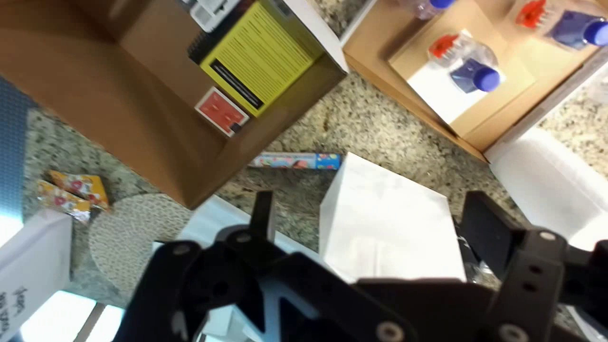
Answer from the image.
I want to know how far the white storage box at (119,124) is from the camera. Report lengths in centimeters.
roughly 53 centimetres
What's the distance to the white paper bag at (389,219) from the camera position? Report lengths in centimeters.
roughly 58 centimetres
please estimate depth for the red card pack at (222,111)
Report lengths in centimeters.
roughly 70 centimetres
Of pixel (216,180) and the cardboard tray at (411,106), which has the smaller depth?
pixel (216,180)
